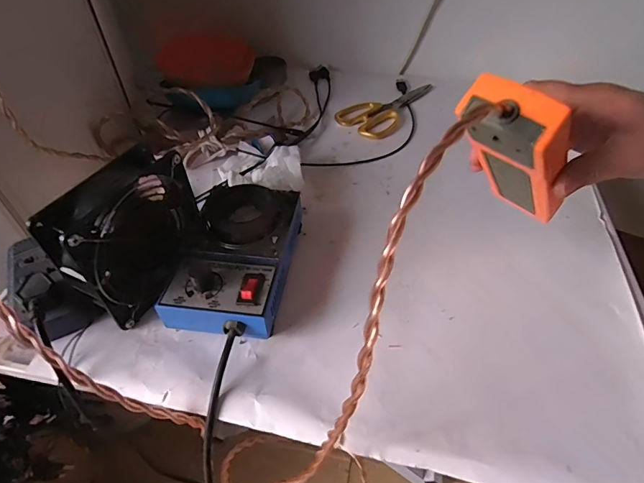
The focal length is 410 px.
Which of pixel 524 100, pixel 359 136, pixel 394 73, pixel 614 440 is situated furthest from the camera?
pixel 394 73

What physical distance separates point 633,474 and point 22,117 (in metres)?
0.647

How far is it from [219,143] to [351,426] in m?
0.364

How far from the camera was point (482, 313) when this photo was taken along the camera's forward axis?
0.367m

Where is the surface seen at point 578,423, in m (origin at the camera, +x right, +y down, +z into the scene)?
(0.188, 0.133, 0.301)

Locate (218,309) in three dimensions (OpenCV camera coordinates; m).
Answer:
(-0.083, 0.054, 0.333)

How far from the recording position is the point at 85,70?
1.630 ft

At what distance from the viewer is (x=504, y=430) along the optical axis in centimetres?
29.7

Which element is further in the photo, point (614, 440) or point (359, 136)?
point (359, 136)

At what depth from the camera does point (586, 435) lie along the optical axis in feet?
0.971

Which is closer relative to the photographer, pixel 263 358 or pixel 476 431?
pixel 476 431

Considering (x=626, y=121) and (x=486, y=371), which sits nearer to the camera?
(x=626, y=121)

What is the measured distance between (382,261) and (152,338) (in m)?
0.253

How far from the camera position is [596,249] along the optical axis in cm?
40.9

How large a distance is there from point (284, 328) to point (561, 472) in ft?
0.743

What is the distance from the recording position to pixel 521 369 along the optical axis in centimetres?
33.2

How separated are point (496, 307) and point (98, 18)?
0.552 metres

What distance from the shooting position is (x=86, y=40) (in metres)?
0.489

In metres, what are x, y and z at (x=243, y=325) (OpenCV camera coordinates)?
(-0.063, 0.068, 0.335)

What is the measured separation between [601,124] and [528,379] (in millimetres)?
198

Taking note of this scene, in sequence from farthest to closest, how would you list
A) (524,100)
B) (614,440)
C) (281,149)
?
1. (281,149)
2. (614,440)
3. (524,100)

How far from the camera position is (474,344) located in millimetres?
345

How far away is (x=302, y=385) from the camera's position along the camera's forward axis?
0.325m
